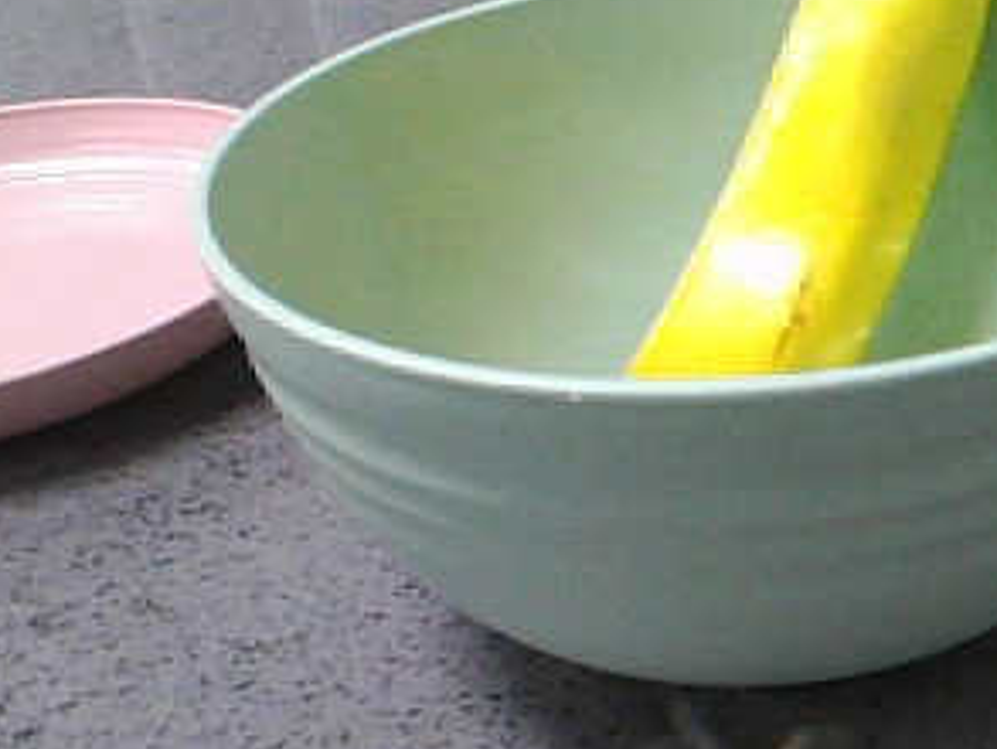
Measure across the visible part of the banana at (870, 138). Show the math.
Physical size ≈ 4.0 cm
Edge pixels: (768, 91), (941, 172)
Size in the image = √((941 − 768)² + (172 − 91)²) = 191 px
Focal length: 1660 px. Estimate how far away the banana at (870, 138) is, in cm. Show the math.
Depth = focal length × physical size ÷ size in the image = 1660 × 4.0 ÷ 191 = 34.8 cm
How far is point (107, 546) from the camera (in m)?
0.37
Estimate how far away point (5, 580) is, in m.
0.36
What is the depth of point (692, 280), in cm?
34.2
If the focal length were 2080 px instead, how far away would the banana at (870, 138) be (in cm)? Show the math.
Depth = focal length × physical size ÷ size in the image = 2080 × 4.0 ÷ 191 = 43.6 cm
